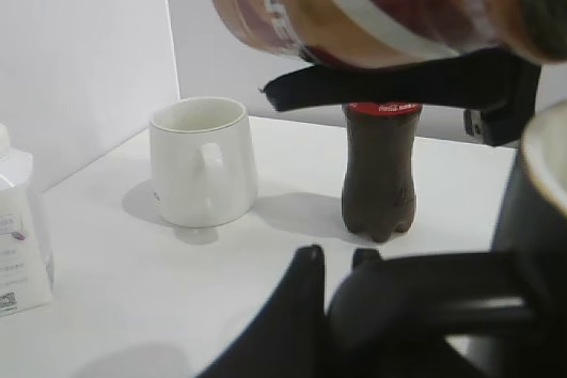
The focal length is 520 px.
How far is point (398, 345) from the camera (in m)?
0.073
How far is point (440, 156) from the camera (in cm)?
57.6
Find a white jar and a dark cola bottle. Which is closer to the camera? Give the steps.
White jar: pixel (8, 216), depth ≈ 33.1 cm
Dark cola bottle: pixel (380, 169), depth ≈ 41.0 cm
Compare the depths: 33.1 < 41.0
Closer to the camera: white jar
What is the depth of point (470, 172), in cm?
54.2
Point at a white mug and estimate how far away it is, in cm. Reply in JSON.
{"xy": [202, 162], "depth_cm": 42.4}
